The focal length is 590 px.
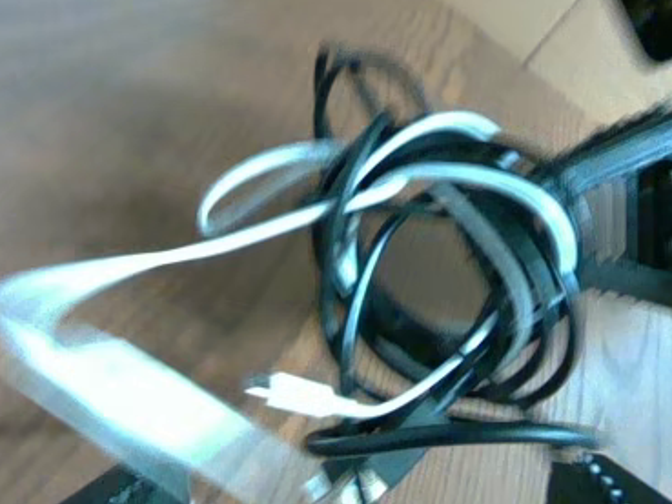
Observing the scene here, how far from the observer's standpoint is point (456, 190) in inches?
6.80

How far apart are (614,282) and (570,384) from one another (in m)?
0.225

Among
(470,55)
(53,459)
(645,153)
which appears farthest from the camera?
(470,55)

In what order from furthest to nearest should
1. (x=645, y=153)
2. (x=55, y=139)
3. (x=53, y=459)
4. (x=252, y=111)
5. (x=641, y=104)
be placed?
(x=641, y=104)
(x=252, y=111)
(x=55, y=139)
(x=53, y=459)
(x=645, y=153)

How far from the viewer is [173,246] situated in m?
0.290

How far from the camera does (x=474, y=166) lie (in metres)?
0.171

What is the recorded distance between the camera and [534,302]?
0.166 meters

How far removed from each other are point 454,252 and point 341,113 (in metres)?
0.138

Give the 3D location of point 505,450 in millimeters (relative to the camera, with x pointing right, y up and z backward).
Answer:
(91, -107, -309)

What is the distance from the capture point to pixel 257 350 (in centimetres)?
27.3

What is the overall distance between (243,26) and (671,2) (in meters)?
0.347

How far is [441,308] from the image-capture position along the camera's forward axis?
361 millimetres

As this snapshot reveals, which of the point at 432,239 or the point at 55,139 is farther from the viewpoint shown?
the point at 432,239

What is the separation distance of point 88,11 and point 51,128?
0.116m

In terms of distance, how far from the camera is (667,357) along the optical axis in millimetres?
468

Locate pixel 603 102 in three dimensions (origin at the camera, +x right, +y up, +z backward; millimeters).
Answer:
(359, 200, -780)

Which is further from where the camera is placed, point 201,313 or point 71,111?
point 71,111

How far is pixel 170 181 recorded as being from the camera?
317 millimetres

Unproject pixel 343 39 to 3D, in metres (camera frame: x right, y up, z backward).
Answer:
(0.008, 0.193, -0.545)

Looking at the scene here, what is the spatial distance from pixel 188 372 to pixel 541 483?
0.639ft

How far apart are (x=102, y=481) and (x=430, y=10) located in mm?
744

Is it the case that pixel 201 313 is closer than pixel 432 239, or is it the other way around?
pixel 201 313

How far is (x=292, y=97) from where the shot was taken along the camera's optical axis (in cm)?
43.4
